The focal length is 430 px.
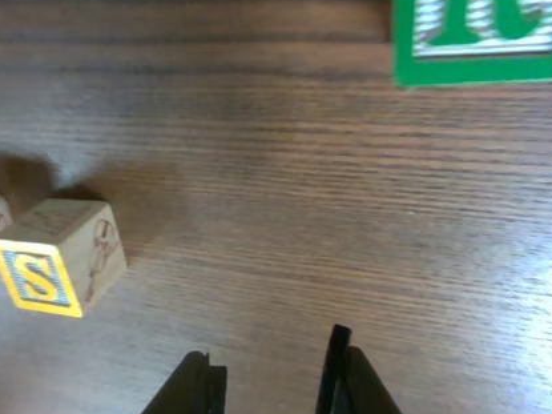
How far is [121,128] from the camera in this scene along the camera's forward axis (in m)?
0.140

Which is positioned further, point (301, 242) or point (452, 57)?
point (301, 242)

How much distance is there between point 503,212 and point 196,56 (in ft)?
0.314

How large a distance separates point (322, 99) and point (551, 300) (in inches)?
3.51

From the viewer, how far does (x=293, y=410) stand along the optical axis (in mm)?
184

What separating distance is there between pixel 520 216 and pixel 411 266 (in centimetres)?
3.3

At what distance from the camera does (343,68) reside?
4.52 inches

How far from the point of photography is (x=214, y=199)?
0.144 m

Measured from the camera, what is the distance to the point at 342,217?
0.135 meters

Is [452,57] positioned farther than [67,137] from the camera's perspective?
No

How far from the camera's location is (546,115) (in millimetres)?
109

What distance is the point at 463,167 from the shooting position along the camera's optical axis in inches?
4.68

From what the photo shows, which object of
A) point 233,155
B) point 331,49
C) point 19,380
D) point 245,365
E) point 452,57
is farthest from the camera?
point 19,380

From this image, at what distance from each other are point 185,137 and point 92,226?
0.047 meters

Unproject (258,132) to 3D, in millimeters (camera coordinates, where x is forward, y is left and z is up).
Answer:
(129, 5, 22)

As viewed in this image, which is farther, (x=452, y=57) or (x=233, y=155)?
(x=233, y=155)

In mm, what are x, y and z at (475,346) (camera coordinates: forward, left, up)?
(145, -65, -46)

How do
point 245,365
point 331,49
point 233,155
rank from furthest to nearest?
point 245,365 → point 233,155 → point 331,49

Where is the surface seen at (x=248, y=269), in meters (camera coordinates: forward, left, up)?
(0.154, 0.010, -0.022)

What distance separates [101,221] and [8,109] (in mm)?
52

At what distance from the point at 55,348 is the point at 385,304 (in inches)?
6.56

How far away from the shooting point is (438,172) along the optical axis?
121 millimetres

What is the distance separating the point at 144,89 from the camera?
0.132 m
